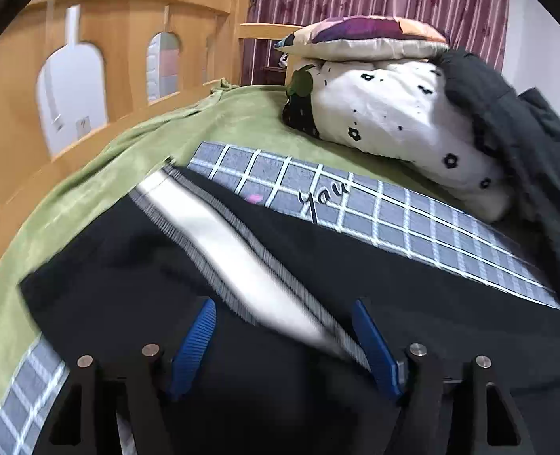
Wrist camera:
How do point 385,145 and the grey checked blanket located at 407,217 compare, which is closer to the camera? The grey checked blanket located at 407,217
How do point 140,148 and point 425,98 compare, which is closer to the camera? Point 425,98
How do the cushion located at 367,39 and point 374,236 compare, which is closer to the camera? Point 374,236
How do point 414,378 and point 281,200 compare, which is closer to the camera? Point 414,378
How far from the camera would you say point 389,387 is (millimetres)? 61 mm
